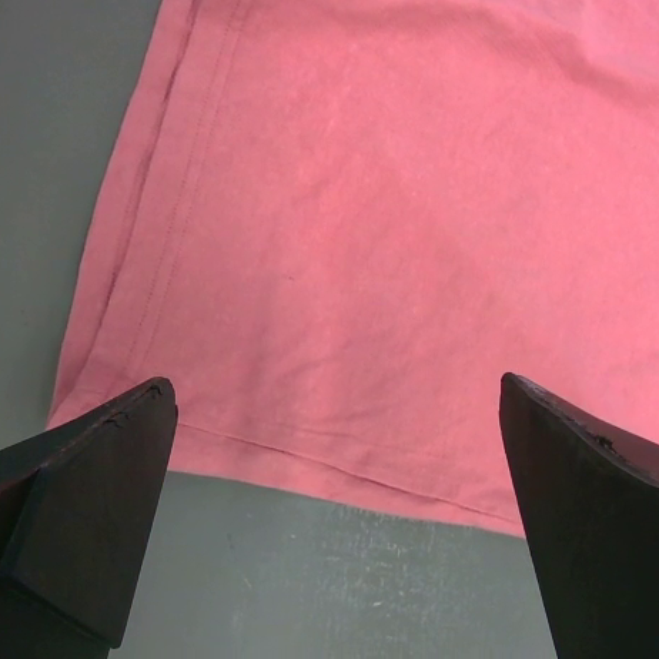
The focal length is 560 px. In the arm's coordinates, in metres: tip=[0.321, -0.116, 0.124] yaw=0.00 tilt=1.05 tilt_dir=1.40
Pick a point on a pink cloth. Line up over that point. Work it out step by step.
Pink cloth: pixel (391, 191)
Where the gripper would land: (270, 396)
Error right in the picture: about 0.056 m
Error up in the picture: about 0.099 m
Picture right, in the arm's axes = (cos(yaw), sin(yaw)) = (cos(0.00), sin(0.00)) = (1.000, 0.000)
Picture up, in the arm's axes = (-sin(yaw), cos(yaw)) = (0.000, 1.000)
Move = error right * picture right + error up * picture up = 0.056 * (1.000, 0.000) + 0.099 * (0.000, 1.000) = (0.056, 0.099) m
Goal = tip + move = (0.321, -0.116) + (0.056, 0.099) = (0.377, -0.017) m
Length of the move = sqrt(0.056^2 + 0.099^2) = 0.114 m
Lined up already (within 0.02 m)? 0.114 >= 0.02, so no
